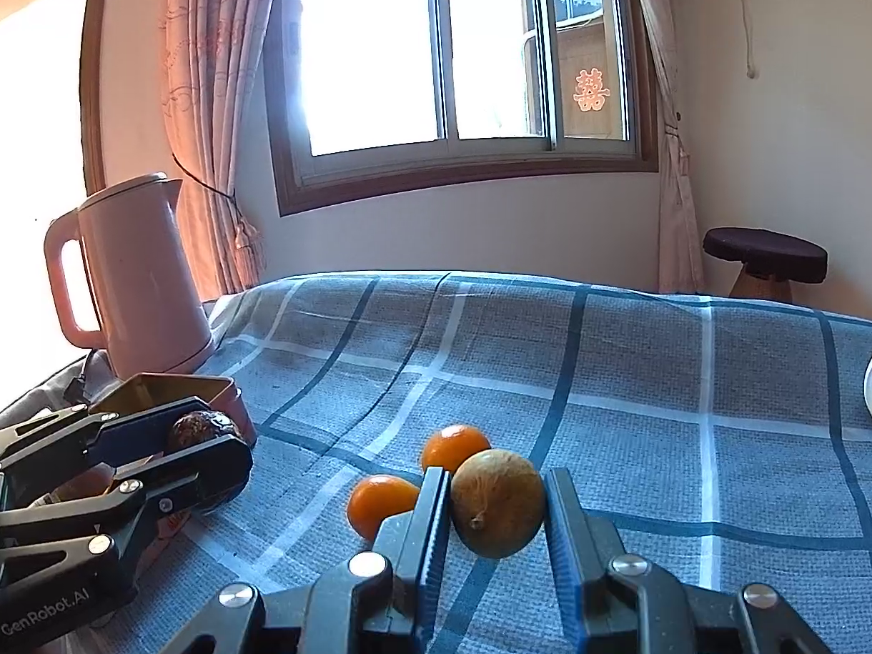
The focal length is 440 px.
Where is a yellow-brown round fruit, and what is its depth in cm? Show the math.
Position in the image: (497, 489)
Endpoints: (450, 503), (545, 503)
Span in pixels = 545 - 450 = 95 px
Real span: about 2.4 cm
Depth = focal length * real span / span in pixels = 440 * 2.4 / 95 = 11.1 cm
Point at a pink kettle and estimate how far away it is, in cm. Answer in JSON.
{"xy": [152, 321], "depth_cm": 37.3}
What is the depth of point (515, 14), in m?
1.370
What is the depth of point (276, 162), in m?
1.007
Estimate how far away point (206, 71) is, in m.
0.707
